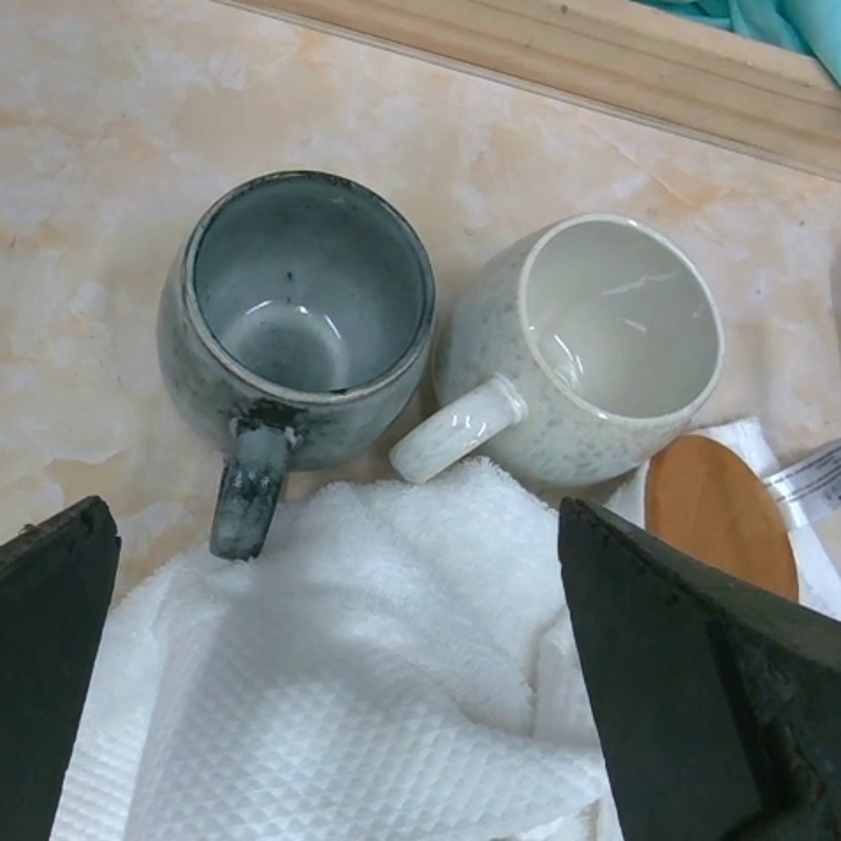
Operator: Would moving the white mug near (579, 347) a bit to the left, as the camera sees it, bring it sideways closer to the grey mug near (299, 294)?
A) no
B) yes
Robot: B) yes
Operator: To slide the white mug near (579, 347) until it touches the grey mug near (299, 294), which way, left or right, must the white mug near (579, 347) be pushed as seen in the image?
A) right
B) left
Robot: B) left
